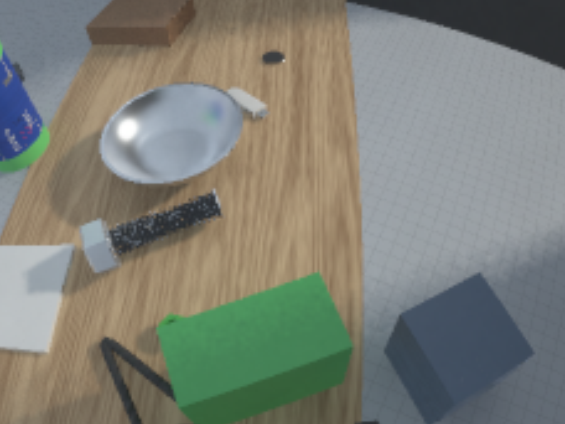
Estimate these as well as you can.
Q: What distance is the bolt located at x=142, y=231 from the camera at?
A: Its depth is about 28.7 cm.
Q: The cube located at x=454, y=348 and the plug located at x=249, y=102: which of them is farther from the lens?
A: The farther one is the plug.
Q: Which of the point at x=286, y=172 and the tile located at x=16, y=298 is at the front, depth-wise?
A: I'd say the tile located at x=16, y=298.
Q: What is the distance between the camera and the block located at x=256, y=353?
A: The depth is 20.0 cm.
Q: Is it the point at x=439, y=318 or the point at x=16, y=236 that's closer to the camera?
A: It looks like the point at x=439, y=318 is nearer.
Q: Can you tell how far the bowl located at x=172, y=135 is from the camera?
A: Looks like 36.1 cm.
